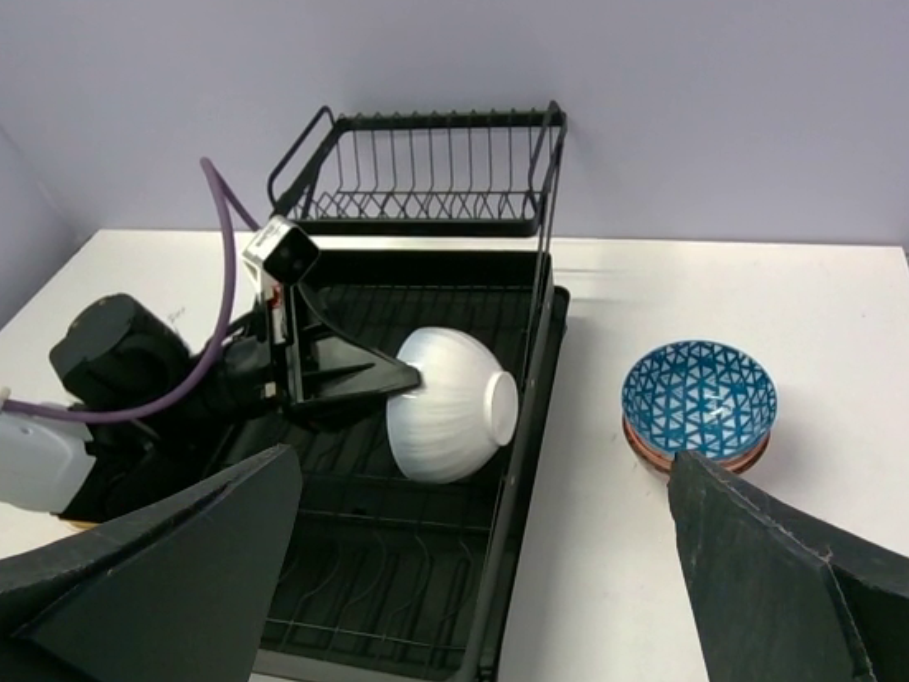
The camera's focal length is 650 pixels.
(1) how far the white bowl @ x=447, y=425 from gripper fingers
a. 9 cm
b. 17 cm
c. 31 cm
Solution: c. 31 cm
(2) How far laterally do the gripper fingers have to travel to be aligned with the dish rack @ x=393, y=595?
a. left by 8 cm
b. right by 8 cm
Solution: a. left by 8 cm
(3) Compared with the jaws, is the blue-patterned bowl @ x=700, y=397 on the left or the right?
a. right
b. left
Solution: a. right
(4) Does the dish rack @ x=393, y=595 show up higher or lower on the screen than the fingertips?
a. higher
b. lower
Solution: b. lower
